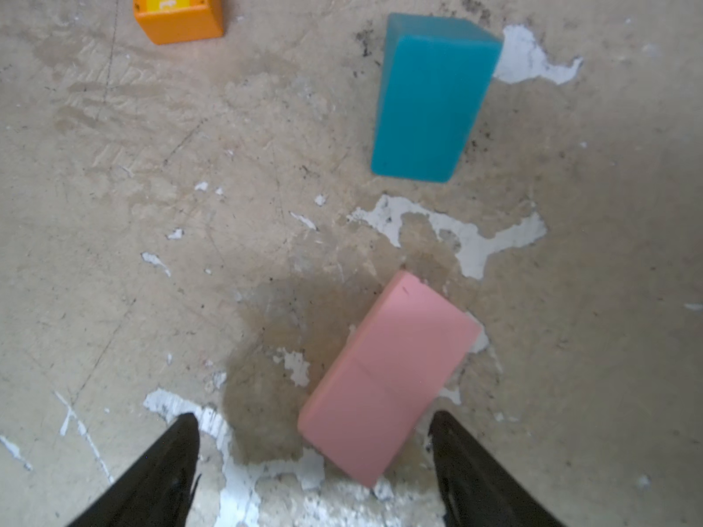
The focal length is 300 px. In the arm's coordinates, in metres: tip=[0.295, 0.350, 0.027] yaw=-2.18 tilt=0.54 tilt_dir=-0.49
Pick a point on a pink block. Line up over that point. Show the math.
Pink block: at (412, 341)
Spot straight below the gripper: (309, 431)
Offset right in the picture ≈ 0.033 m
Offset up in the picture ≈ 0.026 m
Picture right, in the arm's axes = (cos(yaw), sin(yaw)) = (cos(-2.18), sin(-2.18)) = (-0.572, -0.820)
Picture up, in the arm's axes = (-sin(yaw), cos(yaw)) = (0.820, -0.572)
Move = offset right × picture right + offset up × picture up = 0.033 × (-0.572, -0.820) + 0.026 × (0.820, -0.572) = (0.002, -0.042) m
New position = tip + move = (0.295, 0.350) + (0.002, -0.042) = (0.297, 0.308) m
Length of the move = √(0.002² + (-0.042)²) = 0.042 m
Lined up before moving (within 0.02 m)? 0.042 ≥ 0.02, so no
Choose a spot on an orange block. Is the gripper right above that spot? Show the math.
Orange block: at (172, 20)
Spot straight below the gripper: (309, 431)
Offset right in the picture ≈ -0.049 m
Offset up in the picture ≈ 0.132 m
Picture right, in the arm's axes = (cos(yaw), sin(yaw)) = (cos(-2.18), sin(-2.18)) = (-0.572, -0.820)
Picture up, in the arm's axes = (-sin(yaw), cos(yaw)) = (0.820, -0.572)
Move = offset right × picture right + offset up × picture up = -0.049 × (-0.572, -0.820) + 0.132 × (0.820, -0.572) = (0.136, -0.035) m
New position = tip + move = (0.295, 0.350) + (0.136, -0.035) = (0.431, 0.315) m
Length of the move = √(0.136² + (-0.035)²) = 0.140 m
Lined up (within 0.02 m)? 0.140 ≥ 0.02, so no
